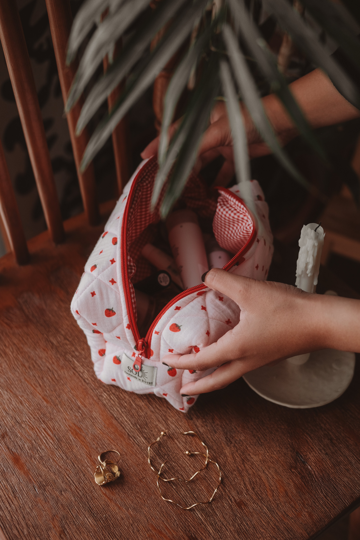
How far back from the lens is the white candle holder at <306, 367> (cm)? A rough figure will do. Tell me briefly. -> Roughly 53 cm.
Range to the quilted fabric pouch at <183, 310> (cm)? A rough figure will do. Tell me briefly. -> 45 cm from the camera.
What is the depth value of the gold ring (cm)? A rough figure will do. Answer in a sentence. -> It's roughly 46 cm from the lens.
